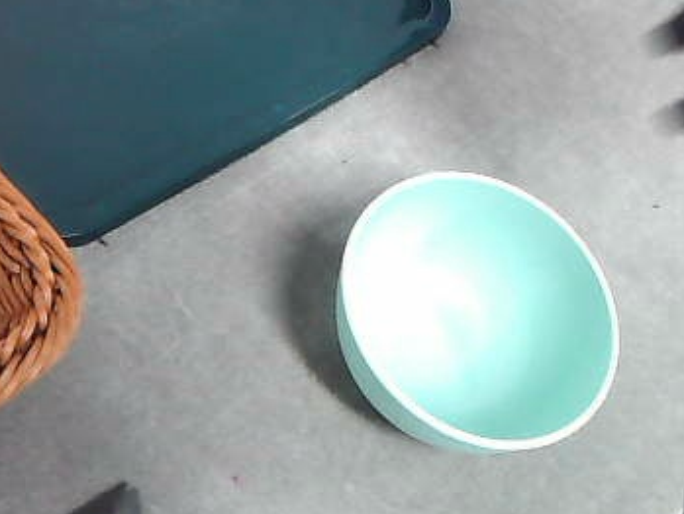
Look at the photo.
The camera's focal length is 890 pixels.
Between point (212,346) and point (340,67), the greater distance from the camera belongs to point (340,67).
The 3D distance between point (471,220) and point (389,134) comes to 2.9 inches.
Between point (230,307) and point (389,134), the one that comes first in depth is point (230,307).
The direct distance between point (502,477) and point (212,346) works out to 5.3 inches.
